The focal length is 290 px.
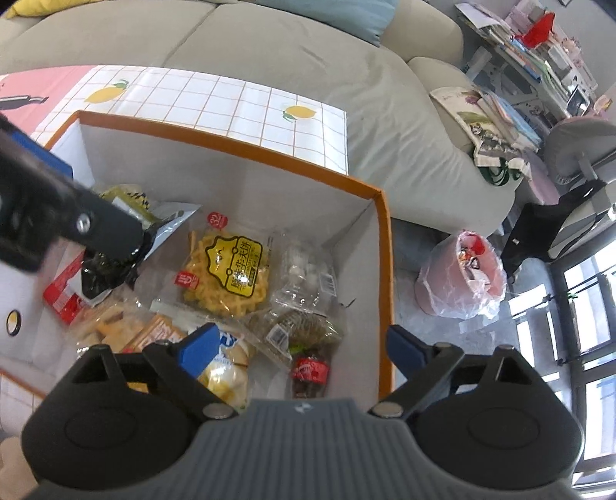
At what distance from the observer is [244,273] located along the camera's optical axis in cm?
25.5

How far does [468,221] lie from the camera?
2.497ft

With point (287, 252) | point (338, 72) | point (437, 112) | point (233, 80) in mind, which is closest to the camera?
point (287, 252)

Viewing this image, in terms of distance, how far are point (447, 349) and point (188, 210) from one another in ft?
0.793

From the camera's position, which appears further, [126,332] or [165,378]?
[126,332]

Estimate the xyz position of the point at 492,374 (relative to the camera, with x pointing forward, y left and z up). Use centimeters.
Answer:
(6.4, -5.3, -3.3)

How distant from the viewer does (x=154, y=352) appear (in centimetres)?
8.0

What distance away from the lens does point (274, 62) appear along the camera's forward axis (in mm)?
491

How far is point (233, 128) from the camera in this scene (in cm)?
37.2

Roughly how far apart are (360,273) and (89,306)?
22.5 centimetres

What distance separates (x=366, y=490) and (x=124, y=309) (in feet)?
0.589

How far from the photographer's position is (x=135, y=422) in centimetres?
4.6

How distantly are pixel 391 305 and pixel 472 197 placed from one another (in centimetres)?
67.9

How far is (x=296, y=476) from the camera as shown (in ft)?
0.123

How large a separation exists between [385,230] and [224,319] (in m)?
0.152

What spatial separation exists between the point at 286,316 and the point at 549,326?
75.92 inches

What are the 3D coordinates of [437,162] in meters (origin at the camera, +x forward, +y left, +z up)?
(0.627, -0.324, 0.237)

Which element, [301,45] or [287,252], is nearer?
[287,252]

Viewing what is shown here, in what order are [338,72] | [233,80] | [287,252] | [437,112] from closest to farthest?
[287,252]
[233,80]
[338,72]
[437,112]

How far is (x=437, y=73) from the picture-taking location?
2.681ft

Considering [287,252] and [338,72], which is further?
[338,72]

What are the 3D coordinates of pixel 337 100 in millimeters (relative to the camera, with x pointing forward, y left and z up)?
(519, -66, 322)

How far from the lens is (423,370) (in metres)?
0.073
